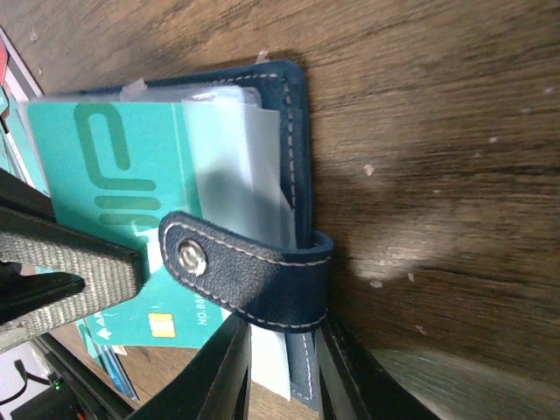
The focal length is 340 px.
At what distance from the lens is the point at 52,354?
461 millimetres

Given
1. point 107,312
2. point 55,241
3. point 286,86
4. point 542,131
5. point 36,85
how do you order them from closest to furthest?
point 542,131 → point 286,86 → point 55,241 → point 107,312 → point 36,85

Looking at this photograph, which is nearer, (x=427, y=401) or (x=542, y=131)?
(x=542, y=131)

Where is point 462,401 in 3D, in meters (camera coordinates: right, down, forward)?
(0.042, 0.043, 0.076)

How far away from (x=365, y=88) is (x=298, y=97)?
0.047 ft

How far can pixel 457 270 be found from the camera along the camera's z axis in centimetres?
6.7

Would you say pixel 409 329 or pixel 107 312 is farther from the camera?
pixel 107 312

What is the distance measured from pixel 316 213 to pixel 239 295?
0.03 metres

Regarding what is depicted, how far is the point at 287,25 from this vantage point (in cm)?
7.2

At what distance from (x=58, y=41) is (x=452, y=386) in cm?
18.5

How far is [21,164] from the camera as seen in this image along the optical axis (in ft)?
0.78

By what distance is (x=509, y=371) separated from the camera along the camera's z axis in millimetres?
67

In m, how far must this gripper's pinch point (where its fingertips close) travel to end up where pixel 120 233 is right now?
0.06

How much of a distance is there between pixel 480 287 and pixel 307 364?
57mm

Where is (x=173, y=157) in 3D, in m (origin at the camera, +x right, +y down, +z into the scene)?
(-0.028, -0.014, 0.090)

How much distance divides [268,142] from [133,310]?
0.08 metres

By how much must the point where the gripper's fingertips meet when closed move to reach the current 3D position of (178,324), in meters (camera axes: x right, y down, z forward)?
(-0.036, 0.005, 0.022)

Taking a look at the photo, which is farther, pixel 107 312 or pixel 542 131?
pixel 107 312

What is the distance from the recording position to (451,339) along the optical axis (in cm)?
7.3

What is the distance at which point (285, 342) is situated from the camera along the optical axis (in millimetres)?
101

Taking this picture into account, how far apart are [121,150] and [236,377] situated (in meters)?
0.07

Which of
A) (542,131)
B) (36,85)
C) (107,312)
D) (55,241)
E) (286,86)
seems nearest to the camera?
(542,131)

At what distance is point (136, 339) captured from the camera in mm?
122

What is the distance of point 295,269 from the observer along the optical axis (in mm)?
73

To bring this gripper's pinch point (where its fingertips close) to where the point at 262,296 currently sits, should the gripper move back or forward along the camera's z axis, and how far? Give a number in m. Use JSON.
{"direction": "back", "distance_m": 0.017}

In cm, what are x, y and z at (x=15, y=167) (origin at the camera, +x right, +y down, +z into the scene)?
(-19.6, -3.2, 25.2)

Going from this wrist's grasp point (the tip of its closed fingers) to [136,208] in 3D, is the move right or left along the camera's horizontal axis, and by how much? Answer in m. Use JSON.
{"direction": "left", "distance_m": 0.043}
